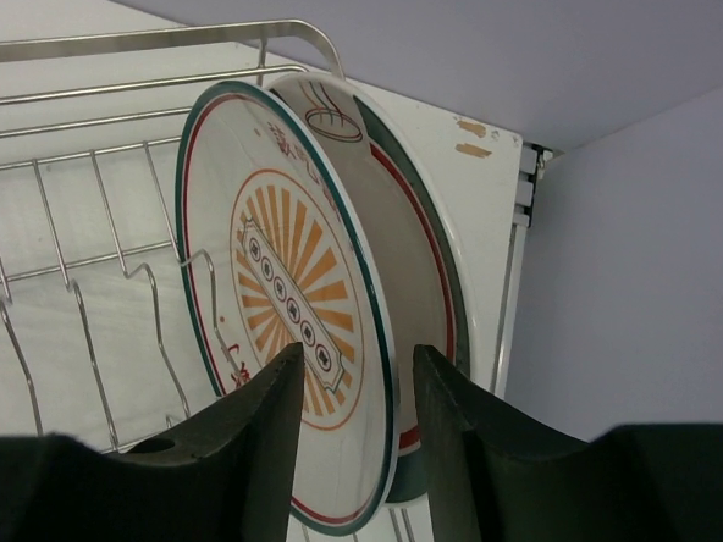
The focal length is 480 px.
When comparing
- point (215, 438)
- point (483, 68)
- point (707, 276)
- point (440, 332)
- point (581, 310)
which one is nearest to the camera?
point (215, 438)

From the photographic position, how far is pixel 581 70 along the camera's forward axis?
30.8 centimetres

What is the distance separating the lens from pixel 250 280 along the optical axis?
251mm

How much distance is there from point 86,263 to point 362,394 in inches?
8.07

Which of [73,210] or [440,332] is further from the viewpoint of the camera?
[73,210]

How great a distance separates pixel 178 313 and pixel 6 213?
0.113 m

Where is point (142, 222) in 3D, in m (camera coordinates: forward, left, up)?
(0.302, 0.138, 0.030)

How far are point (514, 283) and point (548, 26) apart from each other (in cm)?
21.1

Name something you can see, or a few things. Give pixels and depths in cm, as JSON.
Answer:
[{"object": "dish rack", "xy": [126, 38], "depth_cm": 20.7}, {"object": "sunburst plate", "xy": [292, 300], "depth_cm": 21.8}]

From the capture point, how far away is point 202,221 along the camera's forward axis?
273mm

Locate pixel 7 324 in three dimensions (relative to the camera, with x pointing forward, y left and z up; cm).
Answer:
(27.4, 20.3, -3.1)

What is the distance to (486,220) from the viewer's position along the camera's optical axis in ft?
1.270

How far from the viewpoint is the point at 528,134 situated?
1.308 feet

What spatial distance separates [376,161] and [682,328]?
23.5cm

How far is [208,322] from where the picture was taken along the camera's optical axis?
11.58 inches

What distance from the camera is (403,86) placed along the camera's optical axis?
0.356 metres

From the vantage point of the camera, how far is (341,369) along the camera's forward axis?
193 millimetres

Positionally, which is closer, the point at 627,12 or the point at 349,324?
the point at 349,324
